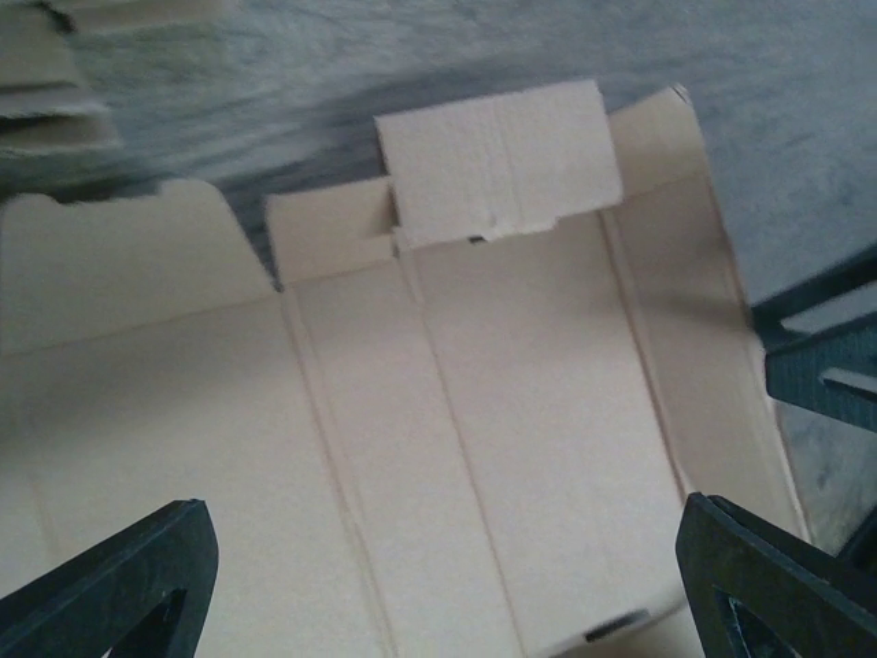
The camera is separated from the box at (443, 442) by 228 millimeters.
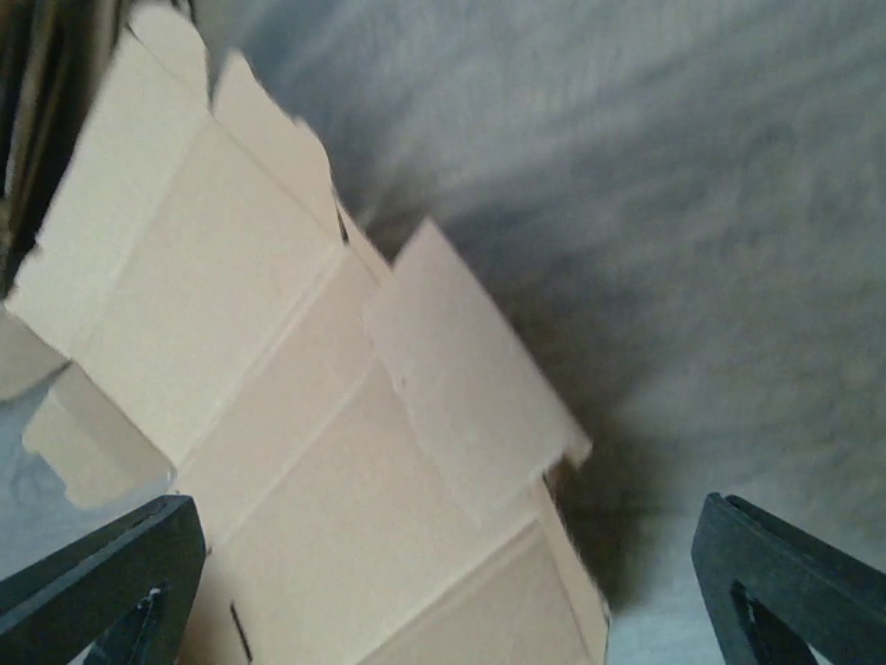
The camera is separated from the box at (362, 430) by 233 millimeters.
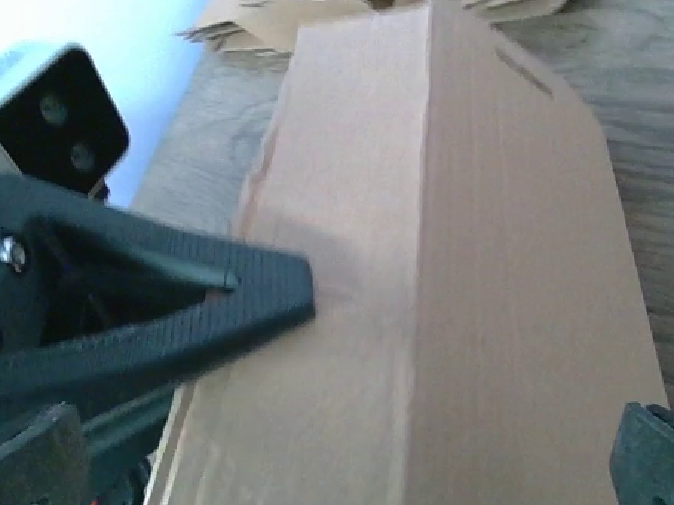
The camera is separated from the box at (420, 437) by 103 millimeters.
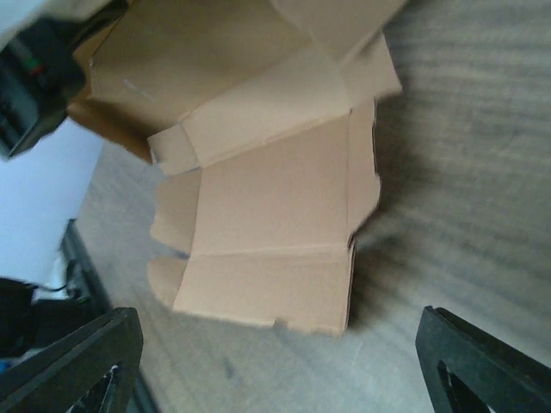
The camera is separated from the paper box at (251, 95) by 278 millimeters.
